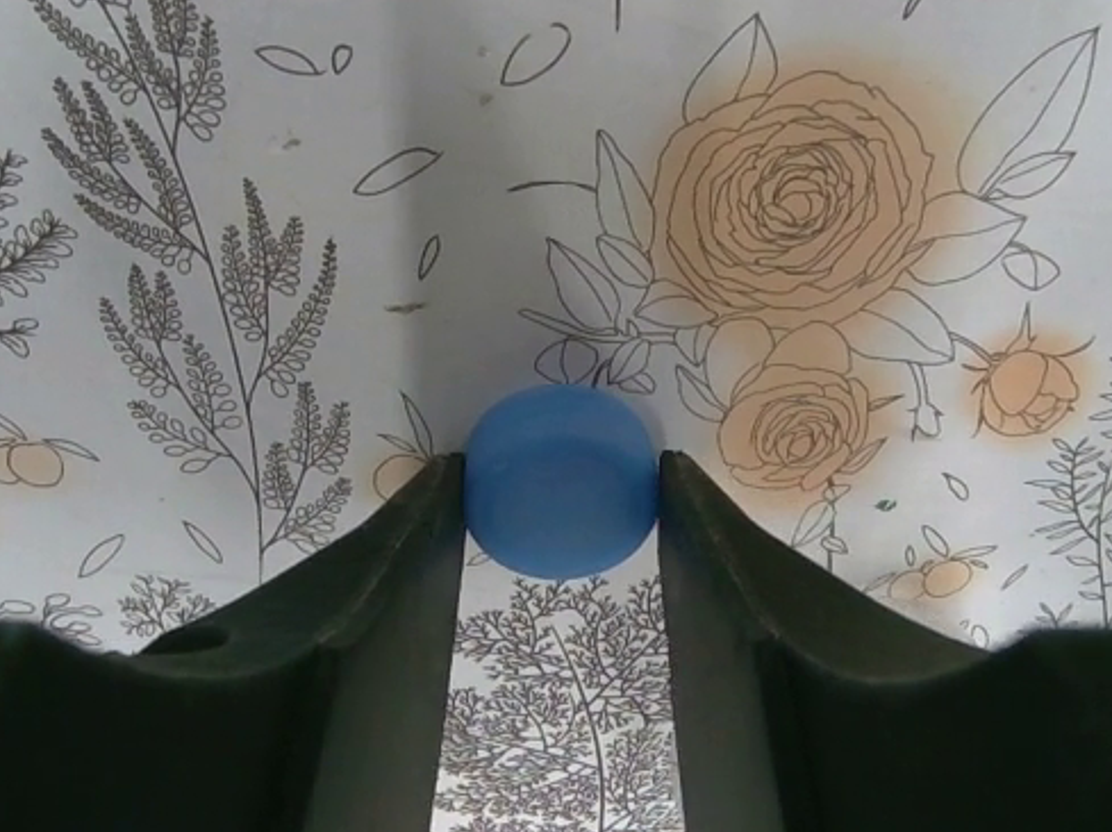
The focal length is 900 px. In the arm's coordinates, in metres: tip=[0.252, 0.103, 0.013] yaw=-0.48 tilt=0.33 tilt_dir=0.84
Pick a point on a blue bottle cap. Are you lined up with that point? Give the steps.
Blue bottle cap: pixel (562, 487)
Where the gripper would land: (561, 472)
Offset right in the image ≈ -0.001 m
Offset up in the image ≈ 0.005 m
Image right, in the arm's axes = (cos(yaw), sin(yaw)) = (cos(-0.48), sin(-0.48)) = (0.887, -0.462)
Image up, in the arm's axes = (-sin(yaw), cos(yaw)) = (0.462, 0.887)
Move = offset right × image right + offset up × image up = -0.001 × (0.887, -0.462) + 0.005 × (0.462, 0.887) = (0.001, 0.005) m
Goal = tip + move = (0.252, 0.103) + (0.001, 0.005) = (0.253, 0.108) m
Distance to move = √(0.001² + 0.005²) = 0.005 m
Lined up (within 0.02 m)? 0.005 < 0.02, so yes
